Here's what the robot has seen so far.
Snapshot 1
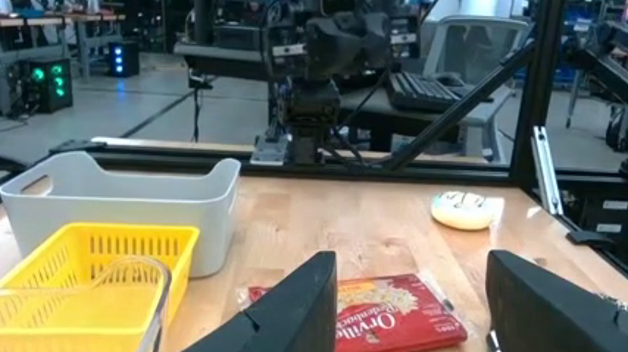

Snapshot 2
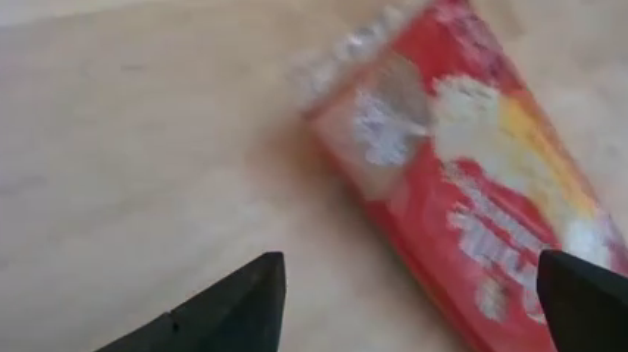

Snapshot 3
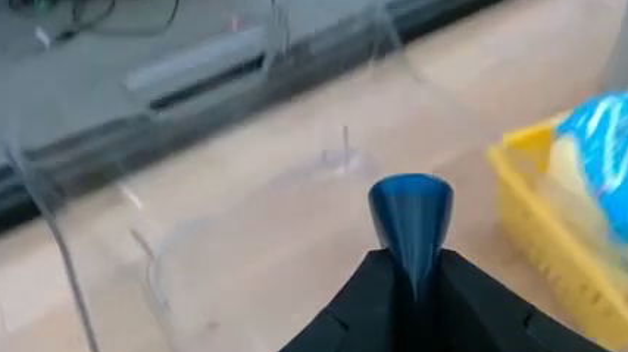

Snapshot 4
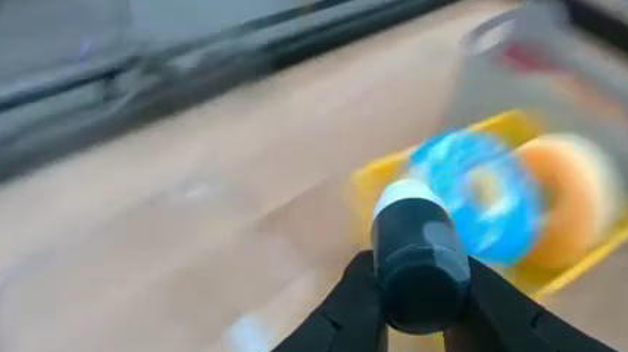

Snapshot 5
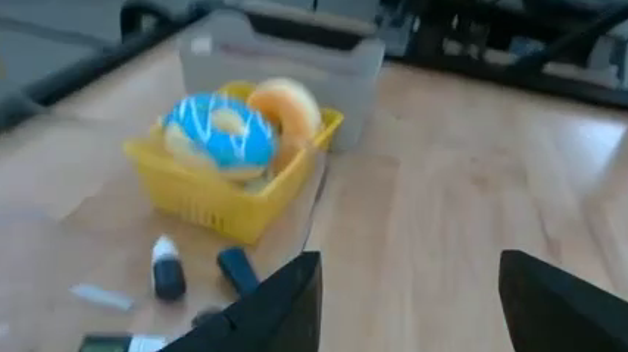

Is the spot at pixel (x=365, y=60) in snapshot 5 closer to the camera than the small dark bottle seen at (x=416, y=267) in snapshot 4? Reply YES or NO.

NO

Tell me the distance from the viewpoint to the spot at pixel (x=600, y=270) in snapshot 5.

Approx. 0.375 meters

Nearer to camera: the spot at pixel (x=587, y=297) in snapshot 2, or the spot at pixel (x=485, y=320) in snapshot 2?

The spot at pixel (x=587, y=297) in snapshot 2

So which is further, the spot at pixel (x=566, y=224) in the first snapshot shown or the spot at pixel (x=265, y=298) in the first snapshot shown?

The spot at pixel (x=566, y=224) in the first snapshot shown

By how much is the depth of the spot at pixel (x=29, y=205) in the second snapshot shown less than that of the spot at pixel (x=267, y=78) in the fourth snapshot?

0.303 meters

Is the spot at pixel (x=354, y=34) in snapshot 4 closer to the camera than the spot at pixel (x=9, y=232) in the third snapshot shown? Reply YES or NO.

NO

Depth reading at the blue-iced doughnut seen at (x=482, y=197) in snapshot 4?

Approx. 0.249 meters

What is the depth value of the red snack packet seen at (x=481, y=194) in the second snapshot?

Approx. 0.138 meters

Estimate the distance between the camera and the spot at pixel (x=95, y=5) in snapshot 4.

Approx. 1.932 meters

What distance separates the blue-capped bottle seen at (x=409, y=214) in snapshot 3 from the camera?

Approx. 0.097 meters

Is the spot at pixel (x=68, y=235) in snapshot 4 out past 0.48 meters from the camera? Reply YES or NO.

NO

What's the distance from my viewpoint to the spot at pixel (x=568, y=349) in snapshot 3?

Approx. 0.059 meters

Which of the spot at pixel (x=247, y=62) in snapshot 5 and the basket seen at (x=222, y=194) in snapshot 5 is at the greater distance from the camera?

The spot at pixel (x=247, y=62) in snapshot 5

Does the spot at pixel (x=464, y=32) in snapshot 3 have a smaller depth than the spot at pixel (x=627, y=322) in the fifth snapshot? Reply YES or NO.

NO

